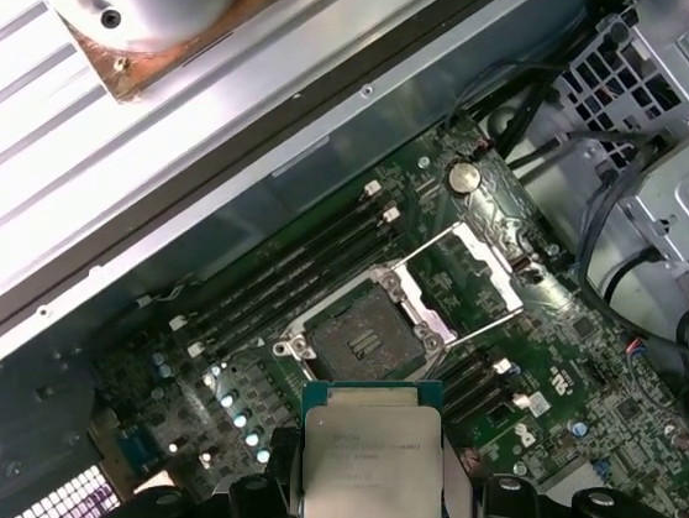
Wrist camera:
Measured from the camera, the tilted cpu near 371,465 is 15.0cm away.
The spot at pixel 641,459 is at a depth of 30.8cm.
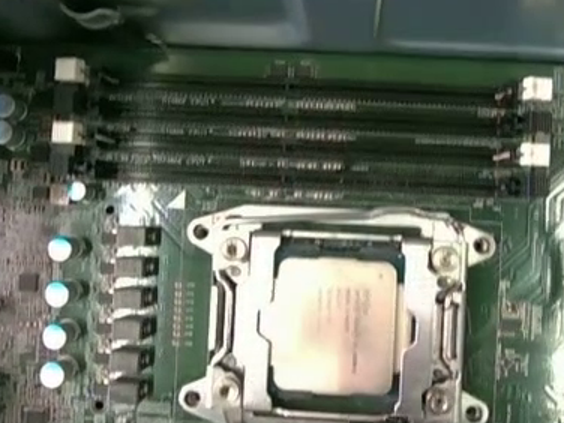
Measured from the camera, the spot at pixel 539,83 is 17.6cm away.
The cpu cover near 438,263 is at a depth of 18.9cm.
